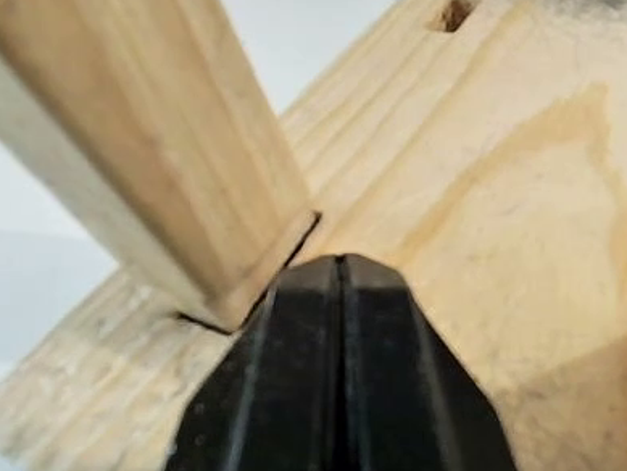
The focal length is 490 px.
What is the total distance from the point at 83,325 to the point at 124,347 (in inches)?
0.46

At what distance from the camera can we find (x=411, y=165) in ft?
0.41

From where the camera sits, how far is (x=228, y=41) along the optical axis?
0.292 feet

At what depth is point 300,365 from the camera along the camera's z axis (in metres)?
0.06

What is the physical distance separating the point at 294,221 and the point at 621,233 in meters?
0.07

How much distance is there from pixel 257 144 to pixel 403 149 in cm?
4.7

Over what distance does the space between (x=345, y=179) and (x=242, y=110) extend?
0.123ft

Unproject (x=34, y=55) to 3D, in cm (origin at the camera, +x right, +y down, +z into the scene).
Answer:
(-3.8, -2.4, 6.9)

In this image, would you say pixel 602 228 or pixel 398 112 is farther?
pixel 398 112

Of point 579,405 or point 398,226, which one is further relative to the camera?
point 398,226

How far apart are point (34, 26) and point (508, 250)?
3.62 inches

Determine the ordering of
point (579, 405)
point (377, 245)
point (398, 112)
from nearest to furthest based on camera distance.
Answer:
point (579, 405) < point (377, 245) < point (398, 112)

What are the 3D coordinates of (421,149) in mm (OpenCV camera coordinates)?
(28, -22, 128)

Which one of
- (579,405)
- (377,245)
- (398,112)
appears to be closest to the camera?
(579,405)

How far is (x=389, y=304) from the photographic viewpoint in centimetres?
7.2

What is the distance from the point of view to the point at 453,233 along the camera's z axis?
0.351 ft

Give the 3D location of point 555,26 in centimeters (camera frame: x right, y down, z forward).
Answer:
(8.0, -6.9, 16.3)

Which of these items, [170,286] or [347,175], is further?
[347,175]

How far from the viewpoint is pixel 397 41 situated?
0.17 metres

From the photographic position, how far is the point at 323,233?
110mm

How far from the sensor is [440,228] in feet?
0.35

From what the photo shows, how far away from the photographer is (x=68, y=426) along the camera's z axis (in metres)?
0.09

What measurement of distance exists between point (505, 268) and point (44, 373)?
0.09m
